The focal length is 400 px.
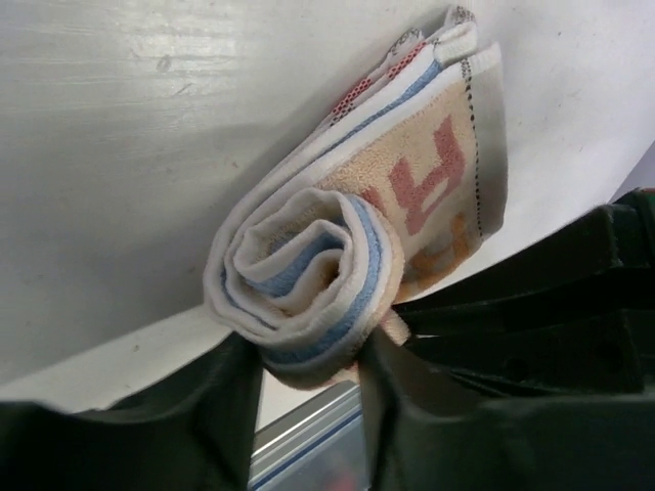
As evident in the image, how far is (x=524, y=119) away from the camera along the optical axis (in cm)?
23.2

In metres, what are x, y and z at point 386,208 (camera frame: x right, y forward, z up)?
(0.019, 0.144, 0.015)

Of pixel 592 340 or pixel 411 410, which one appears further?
pixel 592 340

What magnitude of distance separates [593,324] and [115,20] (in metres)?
0.143

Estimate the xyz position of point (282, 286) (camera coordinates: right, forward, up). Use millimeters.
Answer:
(-15, 115, -11)

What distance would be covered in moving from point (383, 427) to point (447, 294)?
9.4 centimetres

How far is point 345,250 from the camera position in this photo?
4.40 inches

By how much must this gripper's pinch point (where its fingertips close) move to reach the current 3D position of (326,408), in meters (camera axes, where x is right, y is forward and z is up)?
(0.002, 0.166, -0.102)

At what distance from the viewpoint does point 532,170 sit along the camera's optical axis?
0.294 m

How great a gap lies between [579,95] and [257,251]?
10.25 inches

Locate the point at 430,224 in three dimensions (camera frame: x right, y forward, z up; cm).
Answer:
(4.1, 17.0, 1.0)

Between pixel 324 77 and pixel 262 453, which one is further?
pixel 262 453

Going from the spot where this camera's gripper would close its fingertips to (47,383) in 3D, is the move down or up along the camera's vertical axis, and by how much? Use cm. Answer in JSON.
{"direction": "down", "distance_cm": 1.8}

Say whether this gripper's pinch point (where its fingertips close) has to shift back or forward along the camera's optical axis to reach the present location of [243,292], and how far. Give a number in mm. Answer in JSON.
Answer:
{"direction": "back", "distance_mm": 30}

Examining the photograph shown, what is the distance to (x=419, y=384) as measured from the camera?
0.081 m

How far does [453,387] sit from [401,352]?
2.3 cm

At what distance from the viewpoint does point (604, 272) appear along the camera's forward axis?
4.56 inches

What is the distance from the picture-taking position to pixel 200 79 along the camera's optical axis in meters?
0.099

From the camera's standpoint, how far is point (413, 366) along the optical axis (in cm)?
9.3

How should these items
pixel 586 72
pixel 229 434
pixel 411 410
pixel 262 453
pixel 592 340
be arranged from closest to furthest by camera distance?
pixel 411 410 → pixel 229 434 → pixel 592 340 → pixel 586 72 → pixel 262 453

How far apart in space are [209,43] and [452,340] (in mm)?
129

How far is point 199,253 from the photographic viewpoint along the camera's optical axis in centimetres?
13.4

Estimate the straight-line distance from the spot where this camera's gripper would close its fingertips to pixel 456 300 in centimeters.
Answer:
5.8

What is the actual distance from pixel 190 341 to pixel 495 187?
14.5cm

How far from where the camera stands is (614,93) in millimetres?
309

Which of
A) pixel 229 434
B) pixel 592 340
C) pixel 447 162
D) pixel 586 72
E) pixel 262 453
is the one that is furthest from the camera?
pixel 262 453

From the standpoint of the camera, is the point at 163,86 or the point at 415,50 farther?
the point at 415,50
